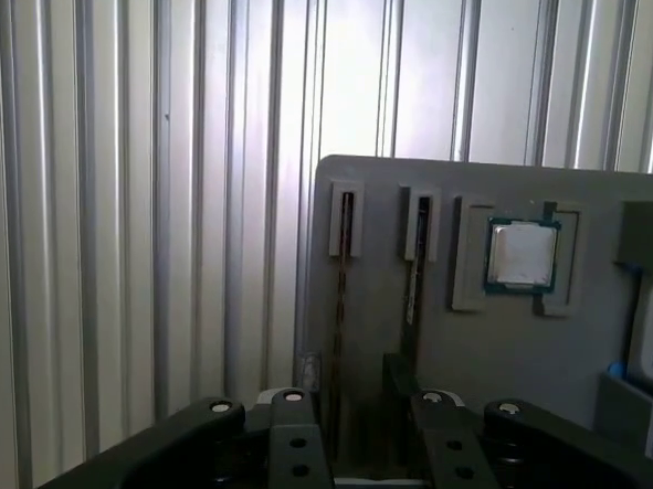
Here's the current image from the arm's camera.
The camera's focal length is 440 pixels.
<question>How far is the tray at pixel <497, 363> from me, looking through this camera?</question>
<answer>Around 23.2 centimeters.</answer>
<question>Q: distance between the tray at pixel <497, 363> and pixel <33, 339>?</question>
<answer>Around 25.6 centimeters.</answer>
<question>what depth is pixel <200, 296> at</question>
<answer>Around 23.7 centimeters.</answer>
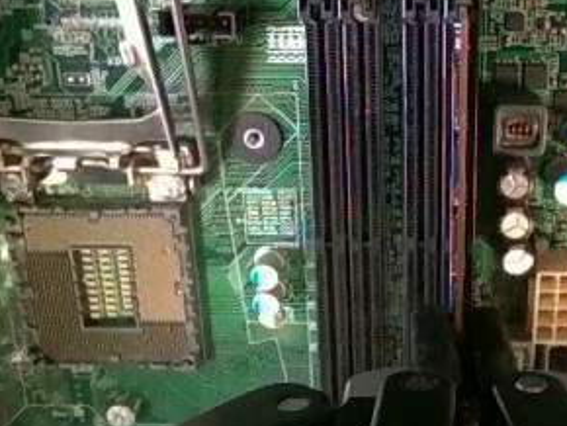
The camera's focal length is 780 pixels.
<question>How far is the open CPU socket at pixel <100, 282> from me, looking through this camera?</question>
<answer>Around 19.4 centimeters.</answer>
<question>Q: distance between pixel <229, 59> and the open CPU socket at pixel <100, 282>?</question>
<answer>Around 6.4 centimeters.</answer>
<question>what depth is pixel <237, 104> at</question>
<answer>Around 17.1 centimeters.</answer>
